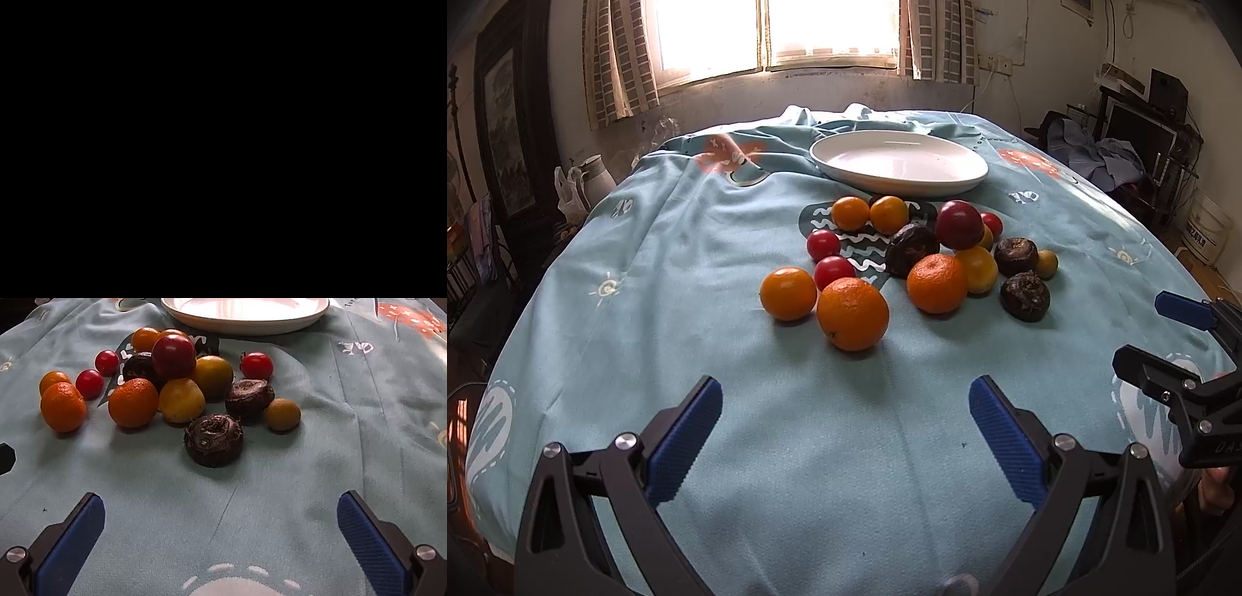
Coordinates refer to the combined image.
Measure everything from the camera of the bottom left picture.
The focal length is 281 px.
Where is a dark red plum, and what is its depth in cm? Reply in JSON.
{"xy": [174, 355], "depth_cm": 22.1}
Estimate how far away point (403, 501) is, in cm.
14.4
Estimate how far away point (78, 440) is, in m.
0.22
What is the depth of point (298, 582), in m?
0.12
